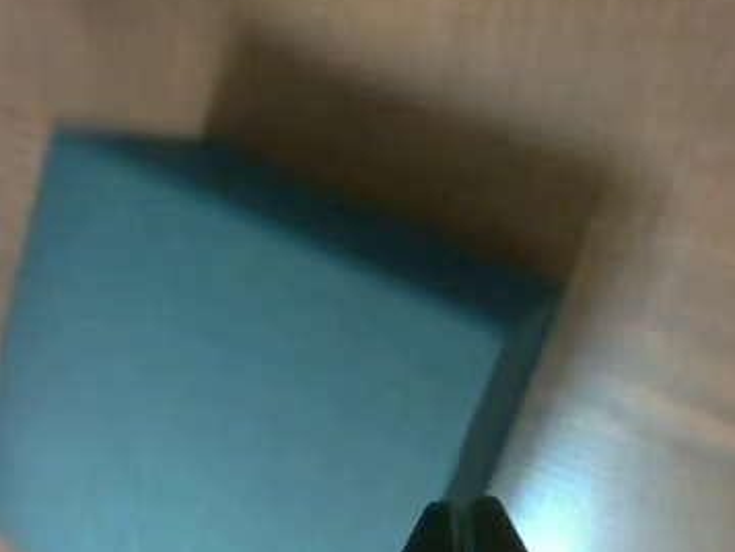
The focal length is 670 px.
Measured from the camera, the farther of pixel 394,334 and pixel 388,246 is pixel 388,246.
In camera coordinates, pixel 628,124 has a depth of 25.2 cm.
Along the camera's viewing axis, pixel 326,491 is 24.0 cm out.
As the crow flies, pixel 614,42 to pixel 124,248 is 20.5 cm.
The straight-line distance between pixel 388,246 and pixel 394,334 is 5.3 cm.
From the lens, pixel 124,248 is about 27.1 cm away.
Straight-line distance, pixel 628,124 to pixel 311,518: 19.2 cm.
